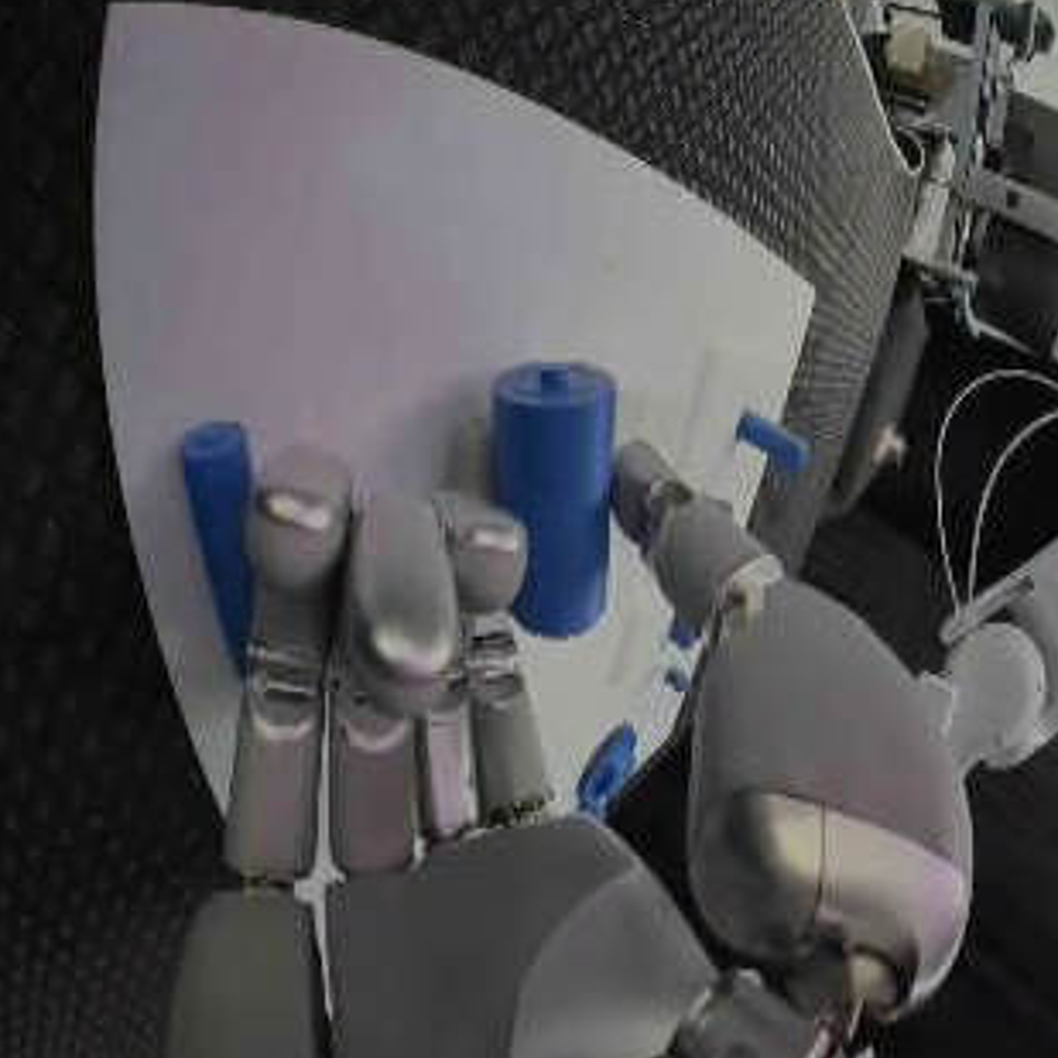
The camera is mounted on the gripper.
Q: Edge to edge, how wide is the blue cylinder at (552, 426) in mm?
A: 31 millimetres
